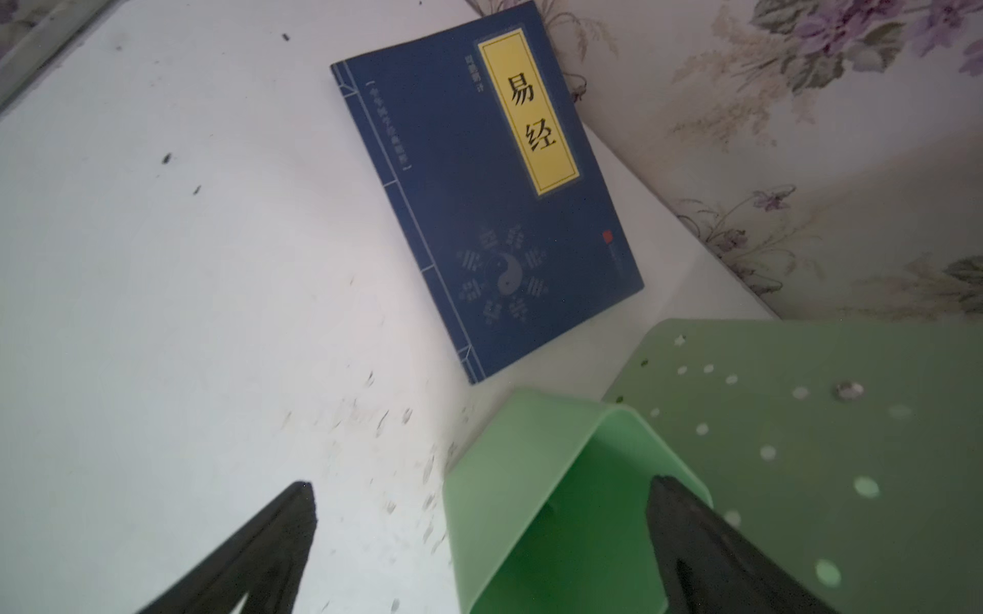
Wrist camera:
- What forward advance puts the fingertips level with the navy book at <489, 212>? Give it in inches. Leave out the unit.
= 5.9
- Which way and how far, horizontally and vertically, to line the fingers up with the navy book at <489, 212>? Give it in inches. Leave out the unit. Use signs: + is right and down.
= (0.1, -1.6)
